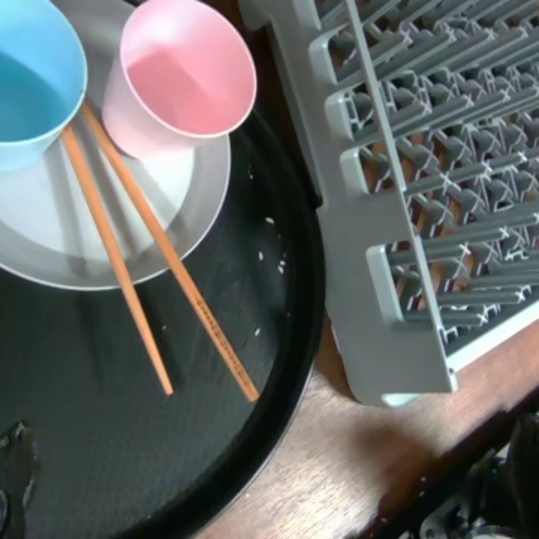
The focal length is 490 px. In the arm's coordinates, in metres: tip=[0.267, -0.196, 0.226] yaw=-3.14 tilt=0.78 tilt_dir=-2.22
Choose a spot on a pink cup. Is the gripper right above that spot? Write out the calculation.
Pink cup: pixel (180, 89)
Where the gripper would land: (75, 370)
Offset right in the image ≈ 0.047 m
Offset up in the image ≈ 0.181 m
Image right, in the arm's axes = (cos(yaw), sin(yaw)) = (cos(-3.14), sin(-3.14)) = (-1.000, -0.002)
Image up, in the arm's axes = (-sin(yaw), cos(yaw)) = (0.002, -1.000)
Move = offset right · image right + offset up · image up = 0.047 · (-1.000, -0.002) + 0.181 · (0.002, -1.000) = (-0.047, -0.181) m
New position = tip + move = (0.267, -0.196) + (-0.047, -0.181) = (0.220, -0.377) m
Distance to move = √((-0.047)² + (-0.181)²) = 0.187 m
Lined up (within 0.02 m)? 0.187 ≥ 0.02, so no
